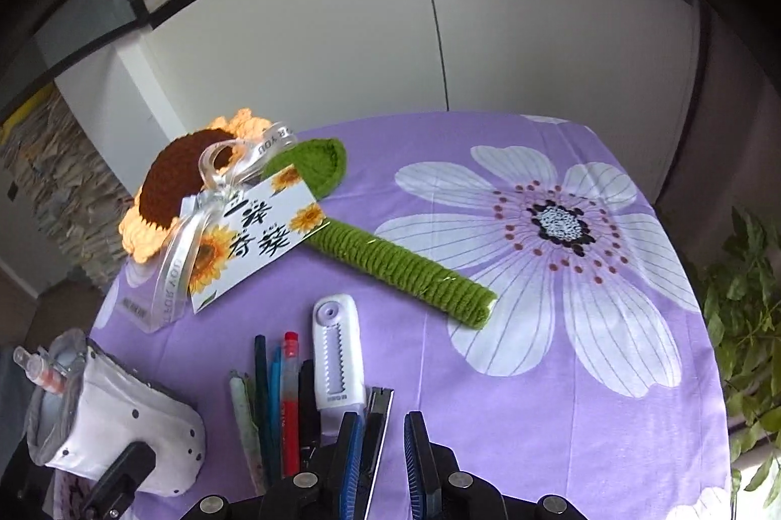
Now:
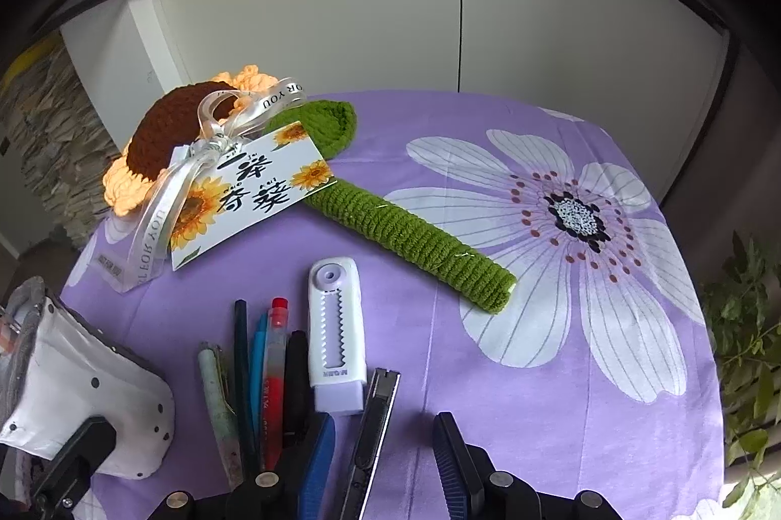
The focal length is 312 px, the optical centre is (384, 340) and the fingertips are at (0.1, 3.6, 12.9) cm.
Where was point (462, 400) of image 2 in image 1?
[451, 410]
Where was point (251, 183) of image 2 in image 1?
[255, 230]
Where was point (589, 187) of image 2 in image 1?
[572, 191]
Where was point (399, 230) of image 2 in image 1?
[387, 263]
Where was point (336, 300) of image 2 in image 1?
[336, 333]
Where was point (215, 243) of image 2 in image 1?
[229, 287]
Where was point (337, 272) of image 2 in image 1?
[336, 309]
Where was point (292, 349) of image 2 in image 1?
[304, 376]
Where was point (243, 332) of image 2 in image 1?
[262, 362]
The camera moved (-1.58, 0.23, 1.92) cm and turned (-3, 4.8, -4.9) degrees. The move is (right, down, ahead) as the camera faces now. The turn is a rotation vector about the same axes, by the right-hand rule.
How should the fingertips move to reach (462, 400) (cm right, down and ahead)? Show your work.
In image 1: (451, 410)
Lens distortion: small
Without the rotation = (451, 410) rotated by (3, -4.8, 4.9) degrees = (418, 396)
Shift in x = 418 - 462 = -44 px
Pixels from centre = 418 - 384 = 34 px
Depth = (focal length * move right - pixels from centre * move ahead) / shift = (312 * (-1.58) - 34 * 1.92) / (-44) = (-492.96 - 65.28) / (-44) = -558.24 / (-44) = 12.7 cm
Right of the camera = (x - centre x) * depth / focal length = (462 - 384) * 12.7 / 312 = 3.2 cm
Down from the camera = (y - centre y) * depth / focal length = (400 - 340) * 12.7 / 312 = 2.4 cm
From the fingertips = (right, down, depth) - fingertips = (3.2, 2.4, 12.7) - (0.1, 3.6, 12.9) = (3.1, -1.2, -0.2) cm
Between the fingers? maybe
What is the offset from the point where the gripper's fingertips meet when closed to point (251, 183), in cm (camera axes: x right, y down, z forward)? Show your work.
In image 1: (255, 230)
Lens distortion: too large to triangulate
Estimated depth ~ 16.1 cm
Right of the camera ~ -8.2 cm
Down from the camera ~ -9.7 cm
From the fingertips = (right, down, depth) - fingertips = (-8.2, -9.7, 16.1) - (0.1, 3.6, 12.9) = (-8.3, -13.3, 3.2) cm
Between the fingers? no
